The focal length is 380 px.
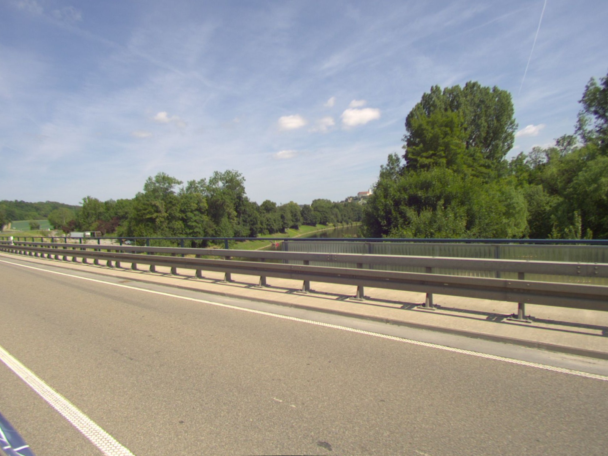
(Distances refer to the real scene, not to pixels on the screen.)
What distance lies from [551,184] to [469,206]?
25827 millimetres

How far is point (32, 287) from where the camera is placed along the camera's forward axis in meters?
10.6

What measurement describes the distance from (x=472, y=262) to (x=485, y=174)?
41893 millimetres

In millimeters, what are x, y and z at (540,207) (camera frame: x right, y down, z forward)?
(26676, -2230, 43793)

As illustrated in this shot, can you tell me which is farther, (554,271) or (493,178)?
(493,178)

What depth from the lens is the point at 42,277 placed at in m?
12.9

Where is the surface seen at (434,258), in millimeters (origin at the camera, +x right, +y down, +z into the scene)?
(2085, 478, 6165)

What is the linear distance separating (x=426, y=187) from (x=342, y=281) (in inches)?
841

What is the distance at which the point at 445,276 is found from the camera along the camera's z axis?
19.3 feet

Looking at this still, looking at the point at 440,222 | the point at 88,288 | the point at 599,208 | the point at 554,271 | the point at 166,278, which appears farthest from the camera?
the point at 599,208

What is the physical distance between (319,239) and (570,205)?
4252 centimetres

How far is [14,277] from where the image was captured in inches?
513

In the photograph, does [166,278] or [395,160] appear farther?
[395,160]

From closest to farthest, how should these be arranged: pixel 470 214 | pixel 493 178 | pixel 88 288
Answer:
pixel 88 288 → pixel 470 214 → pixel 493 178

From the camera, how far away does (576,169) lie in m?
44.8

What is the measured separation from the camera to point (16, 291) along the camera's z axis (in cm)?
980

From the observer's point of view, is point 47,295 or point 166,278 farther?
point 166,278

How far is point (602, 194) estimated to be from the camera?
37.5 m

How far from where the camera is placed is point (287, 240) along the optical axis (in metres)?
9.57

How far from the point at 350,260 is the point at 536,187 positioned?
45.5 meters

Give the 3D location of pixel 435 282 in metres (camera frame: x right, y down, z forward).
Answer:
(2.05, 0.83, 5.98)

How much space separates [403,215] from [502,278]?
2073 cm

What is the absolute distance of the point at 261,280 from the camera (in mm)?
8811
